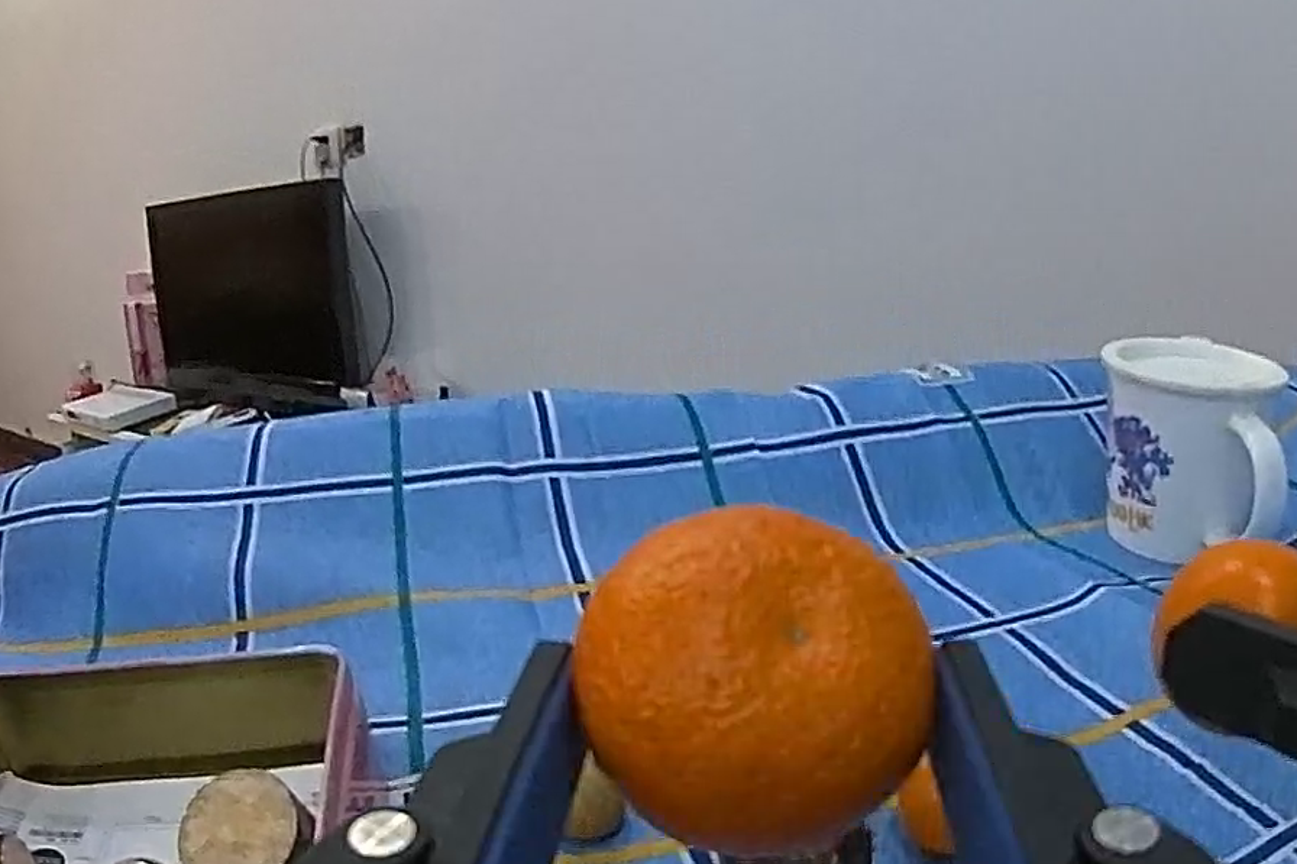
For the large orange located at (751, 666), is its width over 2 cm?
yes
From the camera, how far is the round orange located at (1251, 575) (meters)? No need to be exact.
approx. 0.13 m
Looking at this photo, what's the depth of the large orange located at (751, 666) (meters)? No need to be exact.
approx. 0.10 m
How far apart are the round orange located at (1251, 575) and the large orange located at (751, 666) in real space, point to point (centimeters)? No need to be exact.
approx. 9 cm
